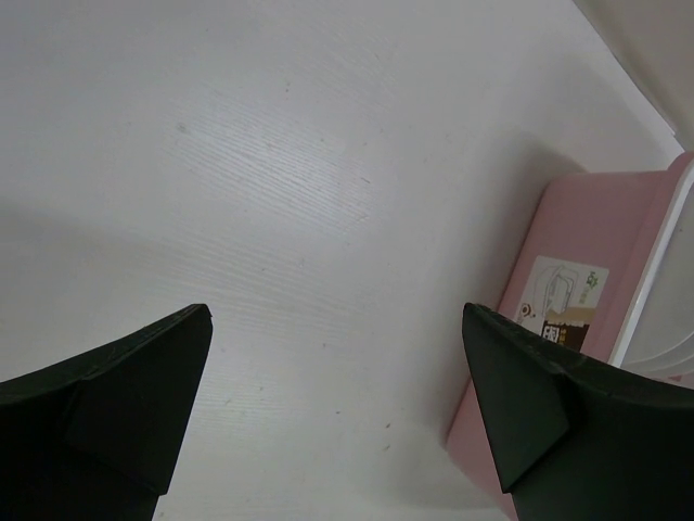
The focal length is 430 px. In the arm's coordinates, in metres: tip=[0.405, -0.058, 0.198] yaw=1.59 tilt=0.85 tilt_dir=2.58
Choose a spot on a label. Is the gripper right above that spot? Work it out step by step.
Label: pixel (562, 292)
Spot straight below the gripper: (208, 245)
Offset right in the image ≈ 0.320 m
Offset up in the image ≈ -0.066 m
Image right, in the arm's axes = (cos(yaw), sin(yaw)) = (cos(1.59), sin(1.59)) = (-0.019, 1.000)
Image up, in the arm's axes = (-sin(yaw), cos(yaw)) = (-1.000, -0.019)
Move = offset right * image right + offset up * image up = 0.320 * (-0.019, 1.000) + (-0.066) * (-1.000, -0.019) = (0.060, 0.321) m
Goal = tip + move = (0.405, -0.058) + (0.060, 0.321) = (0.465, 0.263) m
Distance to move = sqrt(0.060^2 + 0.321^2) = 0.327 m
Lined up (within 0.02 m)? 0.327 >= 0.02, so no
